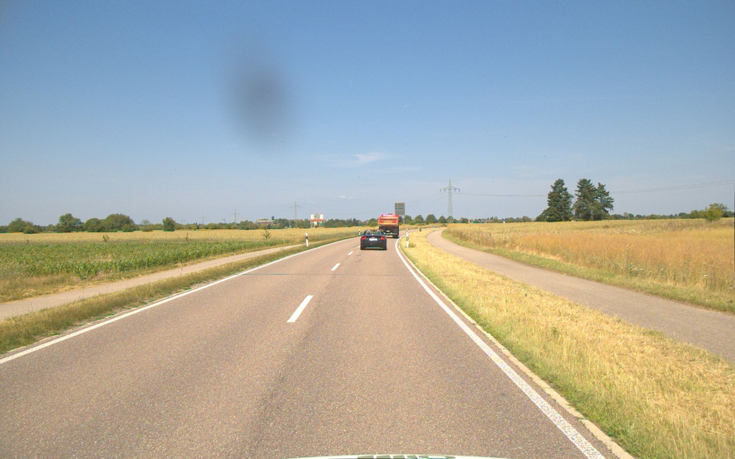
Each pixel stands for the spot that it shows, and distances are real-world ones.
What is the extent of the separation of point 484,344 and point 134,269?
25.2 meters

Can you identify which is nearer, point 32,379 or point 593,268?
point 32,379

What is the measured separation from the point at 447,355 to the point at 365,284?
29.7ft

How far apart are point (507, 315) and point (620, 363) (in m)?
3.31

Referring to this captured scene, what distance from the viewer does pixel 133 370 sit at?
259 inches

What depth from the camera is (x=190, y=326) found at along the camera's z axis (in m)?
9.42

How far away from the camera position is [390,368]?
6.81m

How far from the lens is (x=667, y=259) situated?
63.3 ft

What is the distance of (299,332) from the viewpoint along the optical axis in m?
9.05

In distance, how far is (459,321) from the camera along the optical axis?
33.8ft

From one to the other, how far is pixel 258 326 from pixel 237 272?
38.4 ft

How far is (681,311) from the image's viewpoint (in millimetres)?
13502

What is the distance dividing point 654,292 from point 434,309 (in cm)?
831

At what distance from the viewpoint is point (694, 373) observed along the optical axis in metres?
6.91

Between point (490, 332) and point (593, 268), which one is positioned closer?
point (490, 332)

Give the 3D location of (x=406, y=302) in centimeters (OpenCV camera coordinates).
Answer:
(68, 152, 1281)

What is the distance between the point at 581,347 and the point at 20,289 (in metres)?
19.2

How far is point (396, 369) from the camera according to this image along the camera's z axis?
6.70 meters

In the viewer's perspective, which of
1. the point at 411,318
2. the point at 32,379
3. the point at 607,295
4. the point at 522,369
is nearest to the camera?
the point at 32,379

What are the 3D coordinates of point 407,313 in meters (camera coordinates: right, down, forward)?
(0.60, 1.50, 11.01)

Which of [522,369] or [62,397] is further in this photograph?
[522,369]

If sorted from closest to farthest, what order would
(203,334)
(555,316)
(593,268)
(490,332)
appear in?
1. (203,334)
2. (490,332)
3. (555,316)
4. (593,268)

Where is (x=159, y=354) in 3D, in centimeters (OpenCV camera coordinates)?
(-257, 148, 741)
